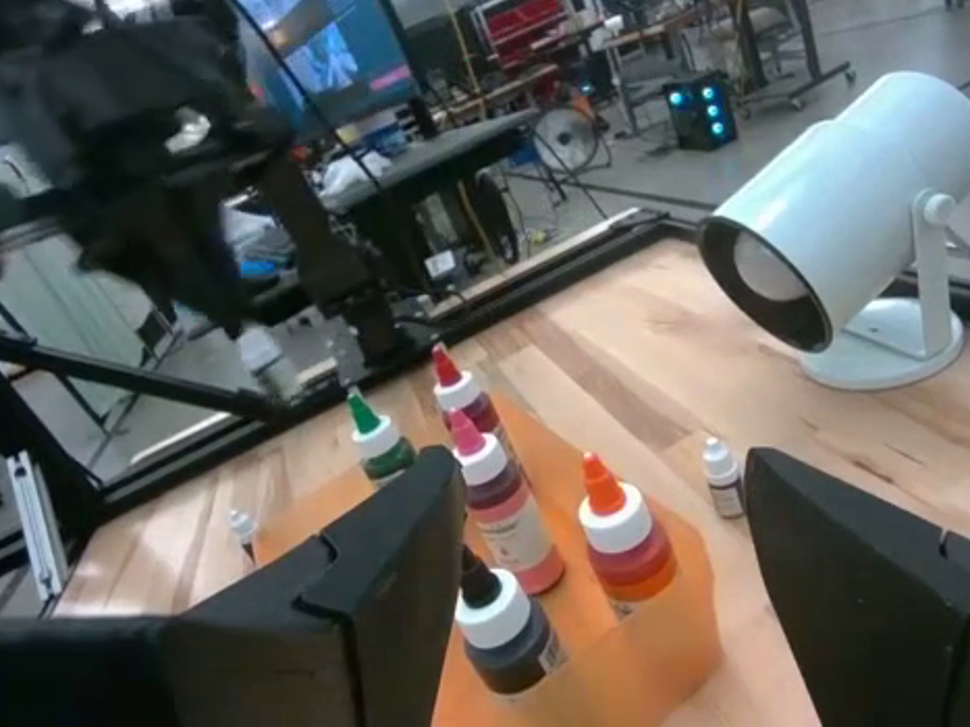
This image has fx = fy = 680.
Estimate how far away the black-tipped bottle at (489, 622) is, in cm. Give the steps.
Real size ~ 2.8 cm
Opposite edges: (465, 638), (528, 597)
Size in pixels = sqrt((528 - 465)**2 + (638 - 597)**2) = 75 px
Distance = focal length * real size / size in pixels = 680 * 2.8 / 75 = 25.4 cm
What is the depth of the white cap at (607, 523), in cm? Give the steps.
Real size ~ 2.6 cm
Opposite edges: (586, 534), (645, 506)
Size in pixels = sqrt((645 - 586)**2 + (534 - 506)**2) = 65 px
Distance = focal length * real size / size in pixels = 680 * 2.6 / 65 = 27.2 cm
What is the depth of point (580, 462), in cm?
38.9
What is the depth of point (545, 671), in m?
0.261
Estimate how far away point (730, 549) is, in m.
0.364
